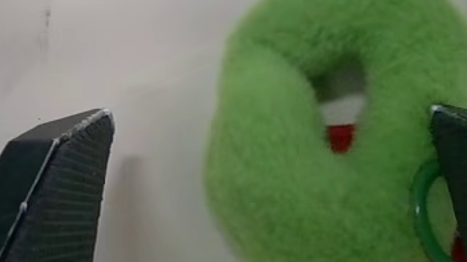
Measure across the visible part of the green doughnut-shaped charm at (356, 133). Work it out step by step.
Physical size ≈ 4.7 cm
Edge pixels: (218, 93), (434, 156)
Size in pixels = √((434 − 218)² + (156 − 93)²) = 225 px
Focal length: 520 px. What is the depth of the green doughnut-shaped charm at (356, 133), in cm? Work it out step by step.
Depth = focal length × physical size ÷ size in pixels = 520 × 4.7 ÷ 225 = 10.9 cm
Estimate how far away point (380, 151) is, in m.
0.11
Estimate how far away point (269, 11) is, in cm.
12.4
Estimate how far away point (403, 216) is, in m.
0.10
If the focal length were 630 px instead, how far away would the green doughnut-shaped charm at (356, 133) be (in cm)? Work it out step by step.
Depth = focal length × physical size ÷ size in pixels = 630 × 4.7 ÷ 225 = 13.2 cm
